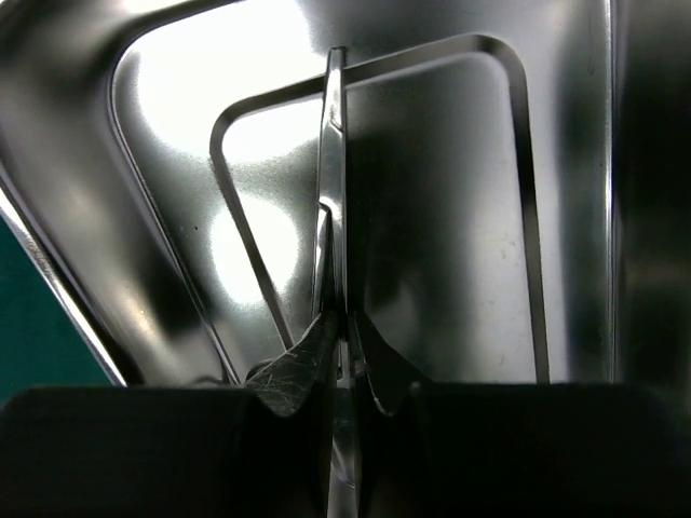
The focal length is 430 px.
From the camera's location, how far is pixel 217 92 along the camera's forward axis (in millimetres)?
120

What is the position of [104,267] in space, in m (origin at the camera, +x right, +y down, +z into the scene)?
(-0.063, 0.003, 0.111)

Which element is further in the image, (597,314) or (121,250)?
(597,314)

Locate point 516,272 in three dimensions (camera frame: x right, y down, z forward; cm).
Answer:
(5.9, 0.5, 14.5)

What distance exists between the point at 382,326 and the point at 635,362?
0.090 m

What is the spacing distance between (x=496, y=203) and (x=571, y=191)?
0.024 metres

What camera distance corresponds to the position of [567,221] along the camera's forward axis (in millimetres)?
137

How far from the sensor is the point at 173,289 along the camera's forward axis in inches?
5.53

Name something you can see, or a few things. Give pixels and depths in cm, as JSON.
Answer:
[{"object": "tray", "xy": [184, 86], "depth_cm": 12.0}]

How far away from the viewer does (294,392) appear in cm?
7.5

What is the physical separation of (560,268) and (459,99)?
0.067 meters

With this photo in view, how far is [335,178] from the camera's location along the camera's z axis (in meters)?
0.131

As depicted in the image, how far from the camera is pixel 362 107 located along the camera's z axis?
123mm

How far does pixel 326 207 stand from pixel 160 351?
67 mm

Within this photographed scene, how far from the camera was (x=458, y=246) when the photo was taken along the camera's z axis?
14.1 centimetres

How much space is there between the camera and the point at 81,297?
10.1cm

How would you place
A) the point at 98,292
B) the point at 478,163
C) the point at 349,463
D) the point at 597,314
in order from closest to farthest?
1. the point at 98,292
2. the point at 478,163
3. the point at 597,314
4. the point at 349,463

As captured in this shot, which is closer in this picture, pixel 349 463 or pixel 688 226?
pixel 688 226
